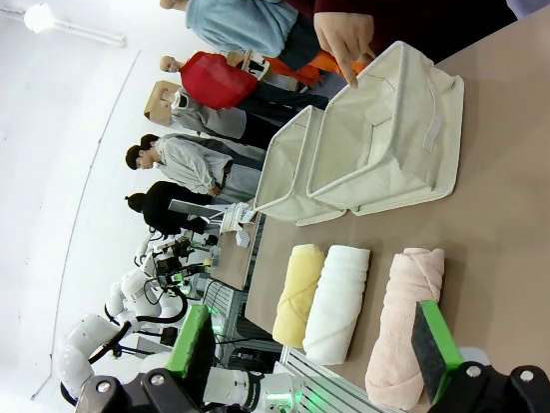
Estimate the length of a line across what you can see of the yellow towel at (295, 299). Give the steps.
True size ≈ 22.5 cm
Edge pixels: (284, 344), (310, 244)
Apparent size = √((310 − 284)² + (344 − 244)²) = 103 px
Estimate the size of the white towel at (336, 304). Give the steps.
True size ≈ 20.7 cm
Edge pixels: (320, 363), (352, 248)
Apparent size = √((352 − 320)² + (363 − 248)²) = 119 px
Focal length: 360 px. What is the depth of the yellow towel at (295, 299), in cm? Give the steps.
Depth = focal length × true size / apparent size = 360 × 22.5 / 103 = 78.6 cm
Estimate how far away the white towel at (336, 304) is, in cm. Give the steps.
Depth = focal length × true size / apparent size = 360 × 20.7 / 119 = 62.6 cm
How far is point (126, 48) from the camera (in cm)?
498.3
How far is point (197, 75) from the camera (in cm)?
313.7
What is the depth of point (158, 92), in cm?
469.8
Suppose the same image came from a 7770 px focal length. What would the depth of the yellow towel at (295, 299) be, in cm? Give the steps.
Depth = focal length × true size / apparent size = 7770 × 22.5 / 103 = 1697.3 cm
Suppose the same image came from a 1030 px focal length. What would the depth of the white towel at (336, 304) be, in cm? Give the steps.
Depth = focal length × true size / apparent size = 1030 × 20.7 / 119 = 179.2 cm
